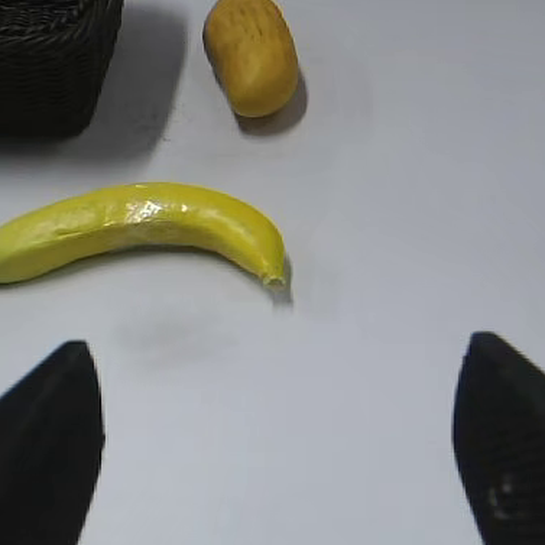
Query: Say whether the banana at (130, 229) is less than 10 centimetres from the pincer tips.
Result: no
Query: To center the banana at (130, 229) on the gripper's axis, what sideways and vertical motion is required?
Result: left by 8.5 centimetres, down by 9.1 centimetres
